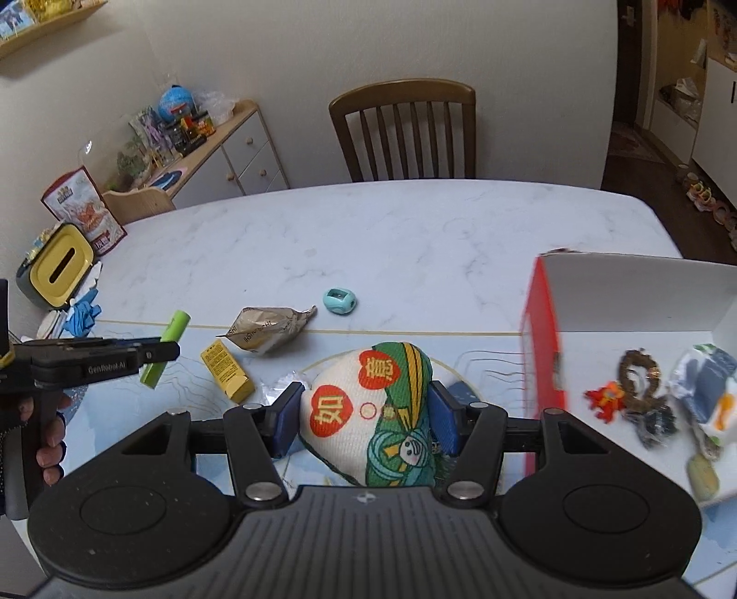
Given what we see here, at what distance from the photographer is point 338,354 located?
1.215 feet

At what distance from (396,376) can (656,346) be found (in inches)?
13.80

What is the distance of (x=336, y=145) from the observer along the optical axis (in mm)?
1186

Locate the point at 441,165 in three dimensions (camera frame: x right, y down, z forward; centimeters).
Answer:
(25.9, -48.5, 109.4)

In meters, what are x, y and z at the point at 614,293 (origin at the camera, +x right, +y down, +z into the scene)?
(0.238, -0.013, 0.267)

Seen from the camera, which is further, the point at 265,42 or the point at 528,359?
the point at 265,42

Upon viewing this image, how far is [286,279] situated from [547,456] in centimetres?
43.2

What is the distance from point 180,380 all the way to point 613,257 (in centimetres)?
49.6

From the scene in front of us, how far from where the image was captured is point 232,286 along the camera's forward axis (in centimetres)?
47.9

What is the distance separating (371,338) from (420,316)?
0.059m

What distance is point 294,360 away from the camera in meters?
0.377

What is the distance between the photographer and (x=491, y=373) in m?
0.319

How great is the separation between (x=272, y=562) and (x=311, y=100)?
1.274m

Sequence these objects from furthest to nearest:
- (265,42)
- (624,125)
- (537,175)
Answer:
(624,125), (537,175), (265,42)

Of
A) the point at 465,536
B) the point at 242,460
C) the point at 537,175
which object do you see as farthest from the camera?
the point at 537,175

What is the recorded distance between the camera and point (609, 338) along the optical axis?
30.3 centimetres

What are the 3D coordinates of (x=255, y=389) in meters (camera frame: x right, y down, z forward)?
(-0.120, 0.090, 0.358)

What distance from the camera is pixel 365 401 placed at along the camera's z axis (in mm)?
115

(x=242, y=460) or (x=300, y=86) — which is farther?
(x=300, y=86)

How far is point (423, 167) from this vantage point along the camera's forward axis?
1.117 meters

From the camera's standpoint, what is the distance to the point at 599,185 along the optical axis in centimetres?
109.7

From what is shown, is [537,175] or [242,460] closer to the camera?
[242,460]
